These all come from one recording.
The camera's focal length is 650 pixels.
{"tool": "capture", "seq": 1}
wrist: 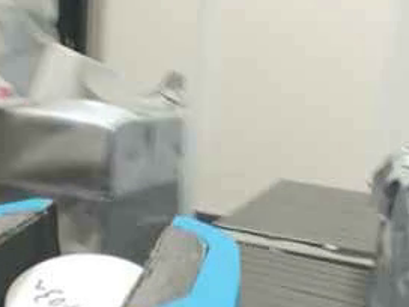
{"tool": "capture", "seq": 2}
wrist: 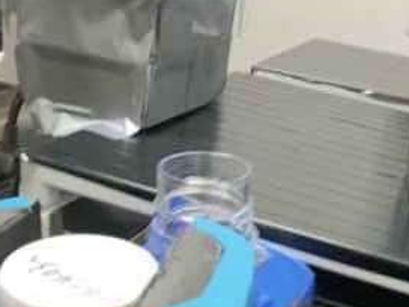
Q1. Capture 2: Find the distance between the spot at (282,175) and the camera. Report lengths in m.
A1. 0.333

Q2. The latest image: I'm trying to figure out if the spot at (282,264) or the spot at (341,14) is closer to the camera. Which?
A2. spot at (282,264)

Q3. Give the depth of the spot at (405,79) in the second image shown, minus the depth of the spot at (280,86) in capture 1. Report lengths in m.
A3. -0.508

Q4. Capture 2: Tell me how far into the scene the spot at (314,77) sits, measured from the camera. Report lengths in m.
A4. 0.573

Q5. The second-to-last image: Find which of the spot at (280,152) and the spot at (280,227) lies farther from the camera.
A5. spot at (280,152)

